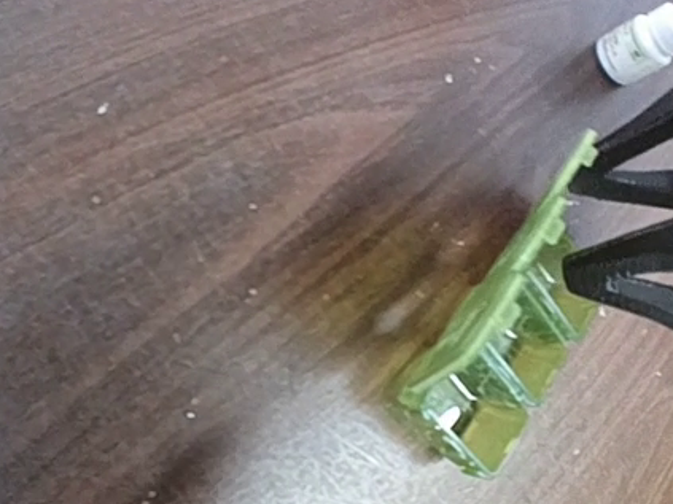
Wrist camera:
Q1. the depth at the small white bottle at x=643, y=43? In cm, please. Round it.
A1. ~23 cm

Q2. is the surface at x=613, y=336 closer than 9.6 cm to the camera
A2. No

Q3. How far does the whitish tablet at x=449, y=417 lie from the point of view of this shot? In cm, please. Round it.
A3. ~17 cm

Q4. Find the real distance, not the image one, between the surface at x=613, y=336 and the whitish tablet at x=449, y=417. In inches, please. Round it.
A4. ~4 in

